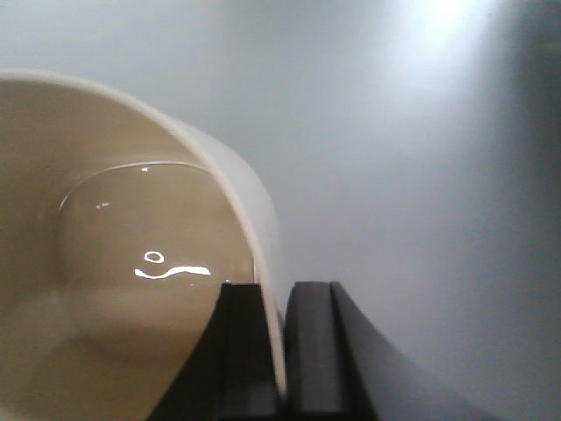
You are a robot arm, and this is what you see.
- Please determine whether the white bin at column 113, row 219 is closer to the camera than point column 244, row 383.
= no
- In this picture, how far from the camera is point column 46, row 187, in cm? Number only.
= 16.9
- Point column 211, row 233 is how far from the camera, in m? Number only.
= 0.184
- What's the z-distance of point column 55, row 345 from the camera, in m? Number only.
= 0.166
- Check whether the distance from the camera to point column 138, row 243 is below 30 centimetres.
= yes
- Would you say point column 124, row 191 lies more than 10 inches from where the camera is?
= no
